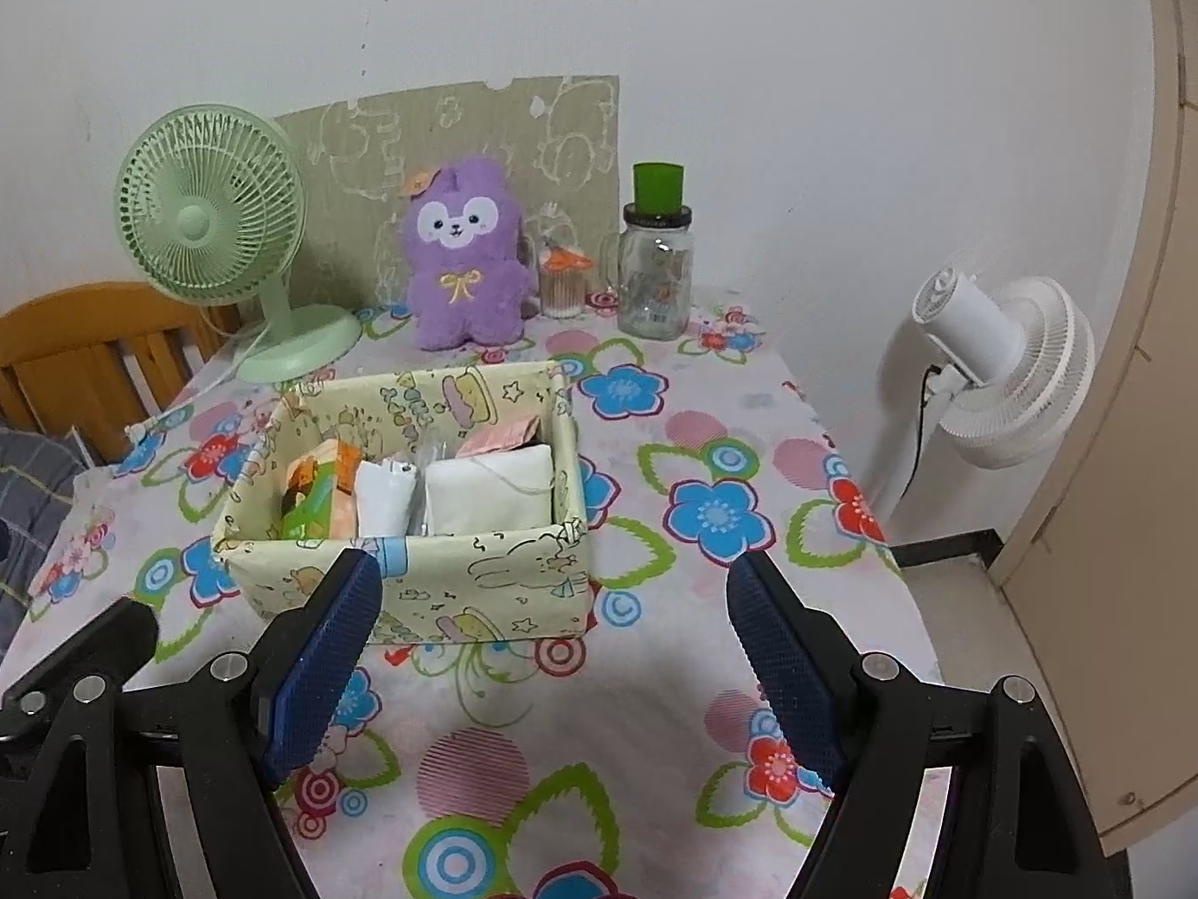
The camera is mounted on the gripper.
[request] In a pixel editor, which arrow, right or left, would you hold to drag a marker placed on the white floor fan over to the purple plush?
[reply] left
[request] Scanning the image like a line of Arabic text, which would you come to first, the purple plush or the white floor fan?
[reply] the white floor fan
